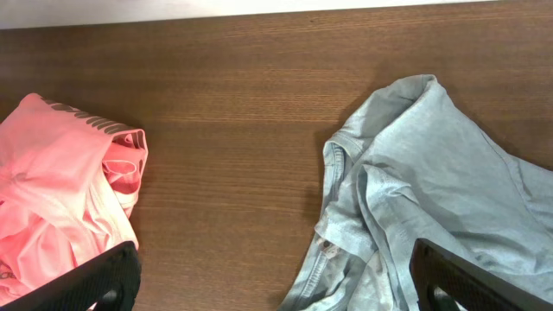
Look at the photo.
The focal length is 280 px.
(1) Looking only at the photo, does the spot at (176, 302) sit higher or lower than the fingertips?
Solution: lower
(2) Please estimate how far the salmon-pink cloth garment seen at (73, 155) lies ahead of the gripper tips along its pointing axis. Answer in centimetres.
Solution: ~18.7 centimetres
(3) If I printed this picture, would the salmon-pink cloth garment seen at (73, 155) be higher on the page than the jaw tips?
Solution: yes
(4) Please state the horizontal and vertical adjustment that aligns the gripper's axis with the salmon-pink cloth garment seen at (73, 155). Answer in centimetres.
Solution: left 21.0 centimetres / down 5.3 centimetres
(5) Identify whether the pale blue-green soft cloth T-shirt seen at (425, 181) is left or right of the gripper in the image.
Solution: right
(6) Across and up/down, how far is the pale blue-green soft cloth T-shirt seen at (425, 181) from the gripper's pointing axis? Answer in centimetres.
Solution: right 15.1 centimetres / down 7.6 centimetres
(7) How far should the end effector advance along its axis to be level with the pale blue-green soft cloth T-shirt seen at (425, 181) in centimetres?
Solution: ~17.3 centimetres
